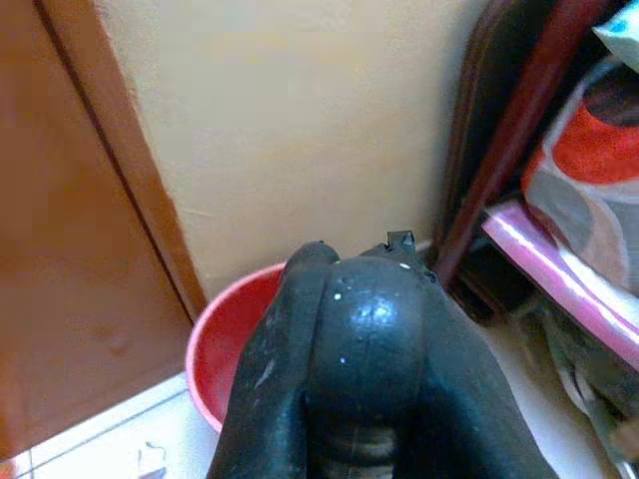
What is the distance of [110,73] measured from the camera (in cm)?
37.4

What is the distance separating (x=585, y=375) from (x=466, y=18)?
0.602 m

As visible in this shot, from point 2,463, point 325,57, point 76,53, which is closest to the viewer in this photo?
point 76,53

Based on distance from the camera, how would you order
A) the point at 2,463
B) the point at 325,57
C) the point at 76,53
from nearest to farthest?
1. the point at 76,53
2. the point at 325,57
3. the point at 2,463

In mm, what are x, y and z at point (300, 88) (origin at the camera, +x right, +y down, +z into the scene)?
(-26, -175, 486)

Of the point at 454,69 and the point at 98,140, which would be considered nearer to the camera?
the point at 98,140

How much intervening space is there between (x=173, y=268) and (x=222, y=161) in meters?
0.193

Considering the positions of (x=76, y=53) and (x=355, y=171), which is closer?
(x=76, y=53)

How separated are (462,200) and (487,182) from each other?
0.263 ft

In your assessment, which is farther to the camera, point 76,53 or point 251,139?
point 251,139

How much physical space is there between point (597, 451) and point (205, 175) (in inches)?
31.96

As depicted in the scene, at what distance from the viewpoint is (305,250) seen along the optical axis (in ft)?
0.291

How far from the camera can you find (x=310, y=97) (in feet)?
1.647

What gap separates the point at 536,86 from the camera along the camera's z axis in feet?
1.642

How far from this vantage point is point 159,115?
1.398 ft

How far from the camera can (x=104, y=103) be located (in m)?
0.391

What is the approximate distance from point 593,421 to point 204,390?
63.9cm

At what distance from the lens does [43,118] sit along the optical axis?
374 mm

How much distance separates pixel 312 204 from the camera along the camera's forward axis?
64.3 cm

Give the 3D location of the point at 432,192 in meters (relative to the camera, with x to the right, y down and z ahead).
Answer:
(0.220, -0.081, 0.795)

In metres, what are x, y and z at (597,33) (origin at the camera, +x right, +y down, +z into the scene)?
(0.295, -0.214, 0.432)

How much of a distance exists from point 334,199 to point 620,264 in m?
0.399

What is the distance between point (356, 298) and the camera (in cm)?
6.0
